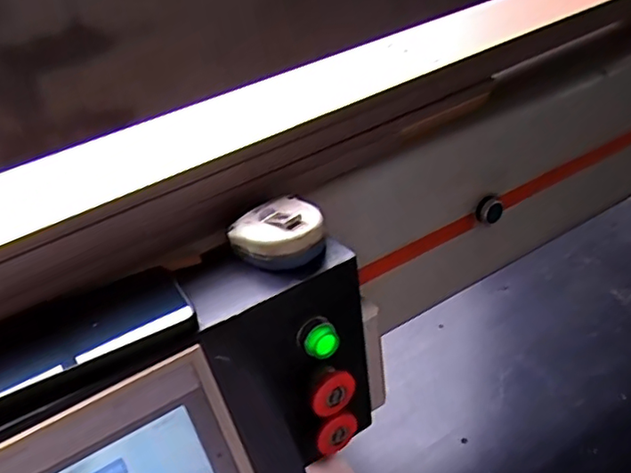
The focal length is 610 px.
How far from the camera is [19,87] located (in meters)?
1.314

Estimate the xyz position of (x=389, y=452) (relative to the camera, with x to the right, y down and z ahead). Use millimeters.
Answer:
(103, 305, 864)

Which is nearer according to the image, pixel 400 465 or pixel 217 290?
pixel 217 290

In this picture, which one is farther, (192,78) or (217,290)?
(192,78)

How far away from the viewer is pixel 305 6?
1.566 metres

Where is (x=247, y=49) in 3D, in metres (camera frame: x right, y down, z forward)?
(-0.170, -0.469, 1.516)

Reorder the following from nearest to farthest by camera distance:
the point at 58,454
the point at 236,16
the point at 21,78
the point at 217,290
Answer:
the point at 58,454
the point at 217,290
the point at 21,78
the point at 236,16

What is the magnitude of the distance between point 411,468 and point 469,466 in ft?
0.254

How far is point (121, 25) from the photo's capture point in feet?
4.503

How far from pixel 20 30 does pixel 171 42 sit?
0.330 m

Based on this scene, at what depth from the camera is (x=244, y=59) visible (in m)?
1.523

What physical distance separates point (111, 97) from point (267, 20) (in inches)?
16.91

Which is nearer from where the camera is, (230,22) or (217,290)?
(217,290)

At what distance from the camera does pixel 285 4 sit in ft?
5.015

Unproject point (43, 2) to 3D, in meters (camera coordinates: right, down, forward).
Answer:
(-0.590, -0.508, 1.286)

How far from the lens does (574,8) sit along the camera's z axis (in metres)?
0.563

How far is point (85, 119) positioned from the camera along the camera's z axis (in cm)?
142.2

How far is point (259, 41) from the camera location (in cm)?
151.9

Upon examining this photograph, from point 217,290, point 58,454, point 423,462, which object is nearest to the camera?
point 58,454

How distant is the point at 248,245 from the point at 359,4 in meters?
1.357

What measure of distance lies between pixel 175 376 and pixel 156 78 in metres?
1.212

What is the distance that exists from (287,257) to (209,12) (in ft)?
3.830

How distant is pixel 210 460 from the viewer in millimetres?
391
